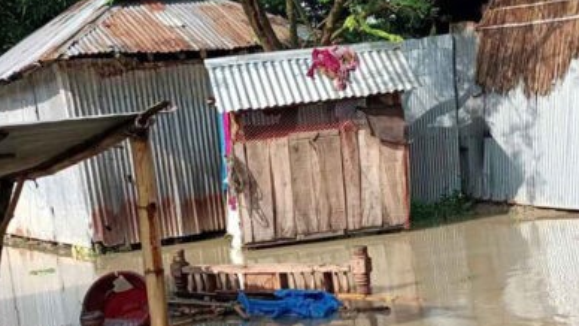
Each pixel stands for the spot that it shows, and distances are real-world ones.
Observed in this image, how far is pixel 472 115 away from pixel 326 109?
3.68 metres

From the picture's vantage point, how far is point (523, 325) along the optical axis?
382 inches

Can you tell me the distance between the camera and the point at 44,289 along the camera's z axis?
14620 mm

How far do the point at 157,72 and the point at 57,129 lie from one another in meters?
9.00

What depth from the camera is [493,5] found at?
17.6m

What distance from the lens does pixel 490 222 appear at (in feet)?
54.8

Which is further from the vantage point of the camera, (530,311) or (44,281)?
(44,281)

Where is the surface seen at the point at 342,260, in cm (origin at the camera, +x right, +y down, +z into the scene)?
(77, 142, 1421)

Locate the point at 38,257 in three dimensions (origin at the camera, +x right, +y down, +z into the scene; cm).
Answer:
(-462, 175, 1807)

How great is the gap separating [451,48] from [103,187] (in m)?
6.84

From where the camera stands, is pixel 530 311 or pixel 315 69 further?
pixel 315 69

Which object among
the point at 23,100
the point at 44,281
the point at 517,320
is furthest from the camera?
the point at 23,100

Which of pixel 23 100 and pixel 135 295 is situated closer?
pixel 135 295

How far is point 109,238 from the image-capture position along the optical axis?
55.9ft

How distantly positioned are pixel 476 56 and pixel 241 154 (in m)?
5.21

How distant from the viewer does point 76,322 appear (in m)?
11.9

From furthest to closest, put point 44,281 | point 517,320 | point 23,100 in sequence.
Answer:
point 23,100, point 44,281, point 517,320

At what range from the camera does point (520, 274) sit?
40.0 ft

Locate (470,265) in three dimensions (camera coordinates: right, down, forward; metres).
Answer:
(2.44, 1.37, 13.07)

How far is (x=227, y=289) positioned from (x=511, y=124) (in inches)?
297

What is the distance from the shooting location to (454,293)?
11.5 m

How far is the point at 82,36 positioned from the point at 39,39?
3298 mm

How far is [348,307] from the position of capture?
11159 mm
